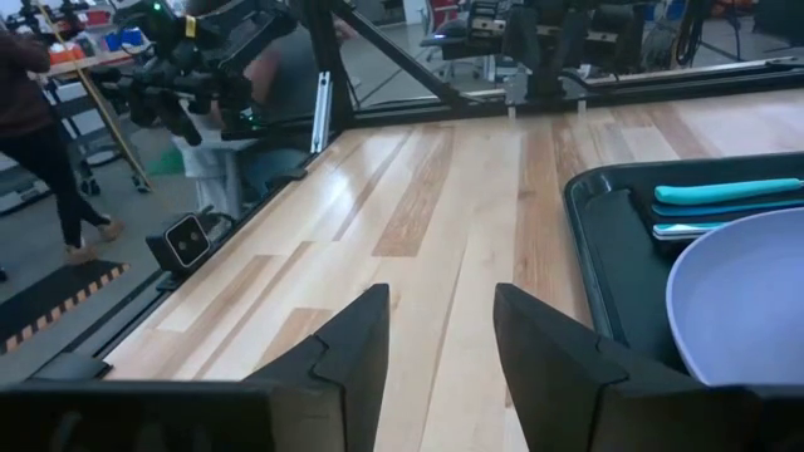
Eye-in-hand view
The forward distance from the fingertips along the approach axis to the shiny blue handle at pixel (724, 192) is 257mm.
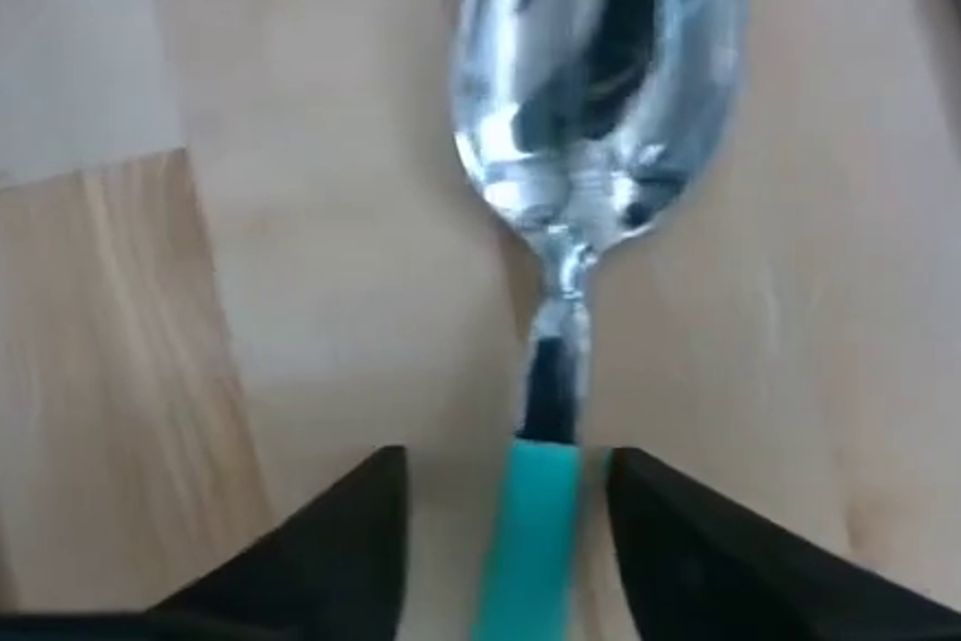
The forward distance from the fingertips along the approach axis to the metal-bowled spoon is 5mm.
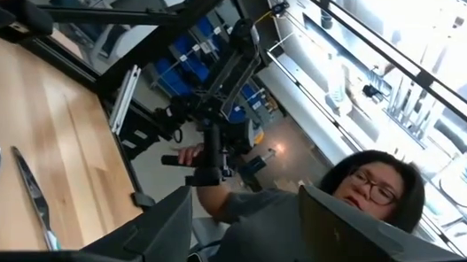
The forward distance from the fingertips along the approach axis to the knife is 165mm.
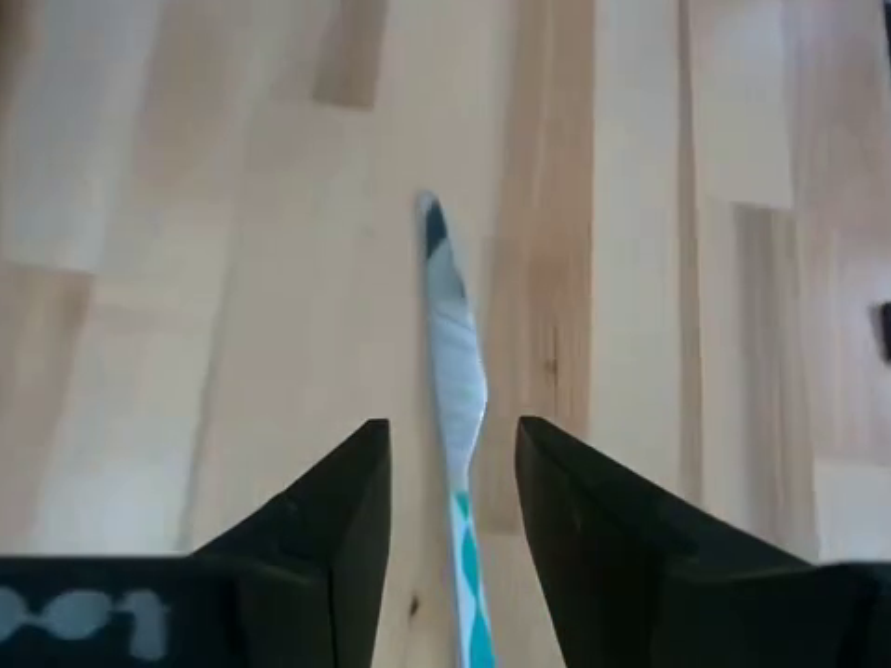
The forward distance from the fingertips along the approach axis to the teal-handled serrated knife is 90mm.
